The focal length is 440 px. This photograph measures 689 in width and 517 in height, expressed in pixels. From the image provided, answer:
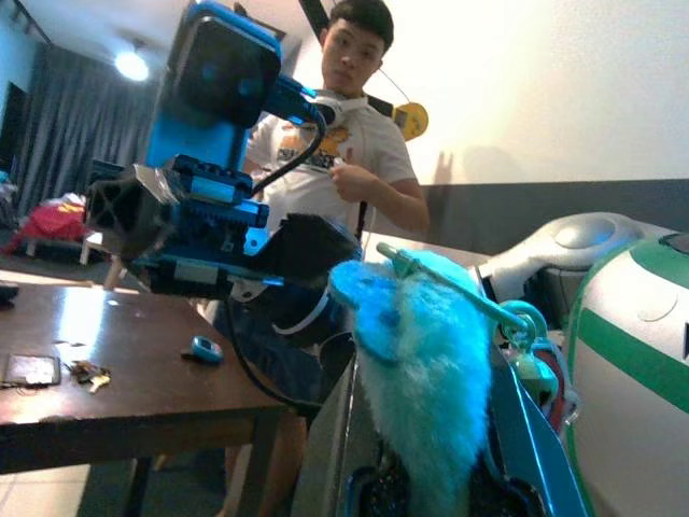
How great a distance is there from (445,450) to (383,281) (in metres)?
0.030

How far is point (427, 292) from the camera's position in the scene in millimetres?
76

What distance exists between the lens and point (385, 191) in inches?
38.87

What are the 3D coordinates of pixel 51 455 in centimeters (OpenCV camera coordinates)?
(-33.4, 22.1, 48.8)

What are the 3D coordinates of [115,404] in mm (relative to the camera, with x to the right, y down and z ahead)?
(-301, 190, 562)

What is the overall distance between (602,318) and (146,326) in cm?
85.0

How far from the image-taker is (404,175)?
1.050 meters

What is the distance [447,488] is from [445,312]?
26mm

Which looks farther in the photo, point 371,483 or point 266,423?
point 266,423

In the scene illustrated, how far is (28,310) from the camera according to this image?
76.7cm

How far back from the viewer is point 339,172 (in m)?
0.951

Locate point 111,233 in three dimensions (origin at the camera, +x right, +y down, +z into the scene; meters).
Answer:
(-0.085, -0.009, 0.156)

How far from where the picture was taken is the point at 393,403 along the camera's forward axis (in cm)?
6.8

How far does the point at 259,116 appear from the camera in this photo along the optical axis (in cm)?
22.1

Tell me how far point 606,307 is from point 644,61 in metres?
0.904

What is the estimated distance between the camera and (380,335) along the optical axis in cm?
7.2

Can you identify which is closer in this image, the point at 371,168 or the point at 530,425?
the point at 530,425

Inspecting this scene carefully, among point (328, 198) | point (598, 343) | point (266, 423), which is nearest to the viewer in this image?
point (598, 343)

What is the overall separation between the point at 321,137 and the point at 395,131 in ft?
2.849

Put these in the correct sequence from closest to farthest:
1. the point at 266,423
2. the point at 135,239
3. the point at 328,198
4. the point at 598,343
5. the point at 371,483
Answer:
the point at 371,483 → the point at 135,239 → the point at 598,343 → the point at 266,423 → the point at 328,198

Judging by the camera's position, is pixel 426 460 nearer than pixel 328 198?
Yes

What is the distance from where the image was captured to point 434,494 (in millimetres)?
61

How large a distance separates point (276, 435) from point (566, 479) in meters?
0.725
